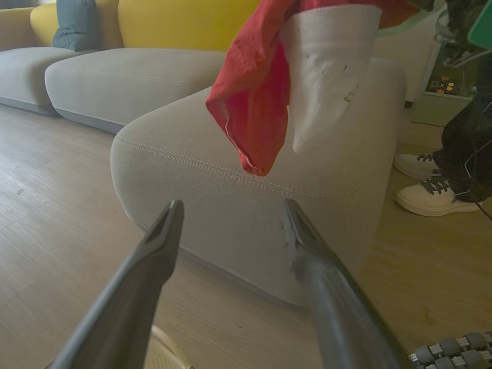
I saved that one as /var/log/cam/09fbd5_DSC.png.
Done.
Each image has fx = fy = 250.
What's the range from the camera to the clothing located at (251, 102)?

Approx. 19.7 centimeters

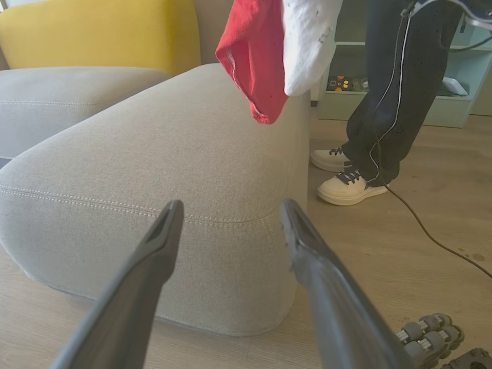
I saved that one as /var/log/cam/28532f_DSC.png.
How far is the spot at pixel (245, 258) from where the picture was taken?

Approx. 33.4 centimeters

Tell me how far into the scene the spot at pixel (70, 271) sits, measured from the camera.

Approx. 42.6 centimeters

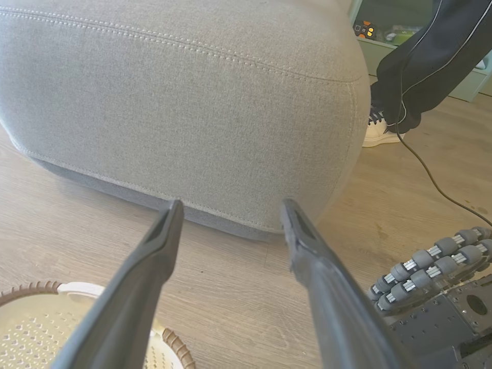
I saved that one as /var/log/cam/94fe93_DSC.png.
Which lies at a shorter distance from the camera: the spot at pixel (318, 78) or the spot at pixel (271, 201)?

The spot at pixel (318, 78)

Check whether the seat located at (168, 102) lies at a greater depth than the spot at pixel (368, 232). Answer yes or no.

No

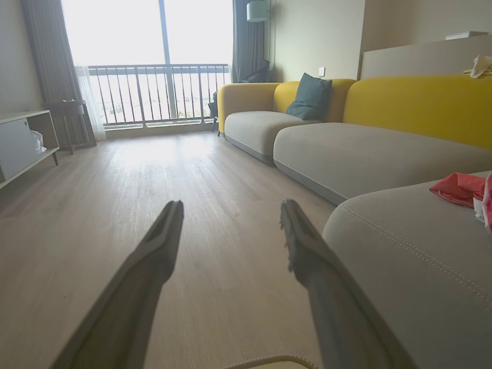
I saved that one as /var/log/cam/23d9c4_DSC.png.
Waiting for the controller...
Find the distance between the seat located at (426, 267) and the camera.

Approx. 44.7 centimeters

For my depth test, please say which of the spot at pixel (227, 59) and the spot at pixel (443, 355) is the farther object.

The spot at pixel (227, 59)

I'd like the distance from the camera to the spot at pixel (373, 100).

Approx. 158.2 centimeters

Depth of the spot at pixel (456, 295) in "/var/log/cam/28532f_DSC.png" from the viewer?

Approx. 61.8 centimeters

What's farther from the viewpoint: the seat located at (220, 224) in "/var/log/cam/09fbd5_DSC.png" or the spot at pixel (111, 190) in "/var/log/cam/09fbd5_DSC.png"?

The spot at pixel (111, 190) in "/var/log/cam/09fbd5_DSC.png"

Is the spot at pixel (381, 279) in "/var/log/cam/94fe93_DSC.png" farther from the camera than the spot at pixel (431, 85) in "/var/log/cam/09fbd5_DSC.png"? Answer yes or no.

No

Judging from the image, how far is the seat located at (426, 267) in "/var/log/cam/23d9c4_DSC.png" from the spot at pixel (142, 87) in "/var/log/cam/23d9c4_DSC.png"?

Approx. 352.2 centimeters

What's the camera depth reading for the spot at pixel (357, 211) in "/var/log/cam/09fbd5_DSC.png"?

Approx. 37.2 centimeters

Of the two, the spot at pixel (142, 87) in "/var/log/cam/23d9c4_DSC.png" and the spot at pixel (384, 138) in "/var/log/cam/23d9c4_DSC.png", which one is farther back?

The spot at pixel (142, 87) in "/var/log/cam/23d9c4_DSC.png"

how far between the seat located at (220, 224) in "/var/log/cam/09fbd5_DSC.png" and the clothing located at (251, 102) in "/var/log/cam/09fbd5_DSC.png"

Approx. 29.0 centimeters

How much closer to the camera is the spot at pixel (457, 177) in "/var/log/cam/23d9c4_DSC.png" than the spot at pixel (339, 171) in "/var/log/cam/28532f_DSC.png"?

46.9 centimeters

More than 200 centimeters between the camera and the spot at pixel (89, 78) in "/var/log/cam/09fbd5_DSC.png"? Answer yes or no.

No

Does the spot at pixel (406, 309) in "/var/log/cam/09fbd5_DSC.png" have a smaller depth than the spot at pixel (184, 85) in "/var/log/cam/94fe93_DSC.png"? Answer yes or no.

No

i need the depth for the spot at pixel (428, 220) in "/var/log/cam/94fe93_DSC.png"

Approx. 65.7 centimeters

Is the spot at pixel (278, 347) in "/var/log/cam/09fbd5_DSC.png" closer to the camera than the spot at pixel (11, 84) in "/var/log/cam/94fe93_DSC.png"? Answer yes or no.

No

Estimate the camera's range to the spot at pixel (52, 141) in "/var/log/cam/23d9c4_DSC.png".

Approx. 205.6 centimeters

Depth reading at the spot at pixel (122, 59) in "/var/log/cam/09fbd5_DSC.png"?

Approx. 112.8 centimeters

